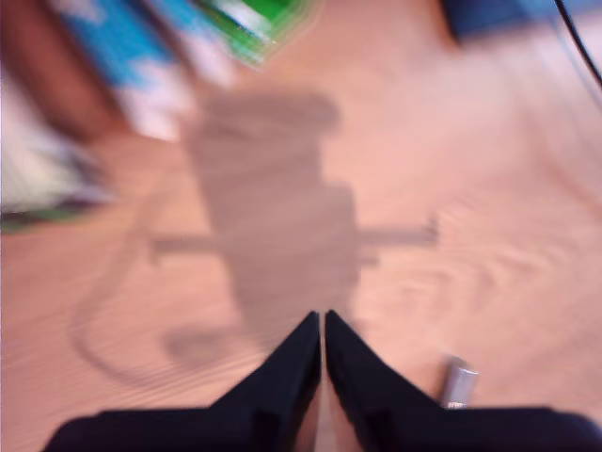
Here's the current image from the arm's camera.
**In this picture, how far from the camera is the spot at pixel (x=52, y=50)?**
0.249m

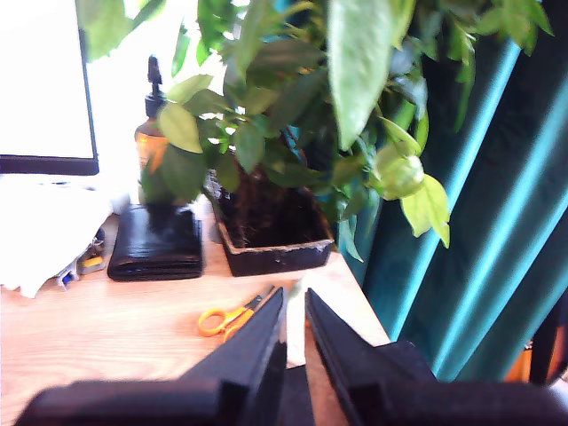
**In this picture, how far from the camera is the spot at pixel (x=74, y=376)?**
0.327m

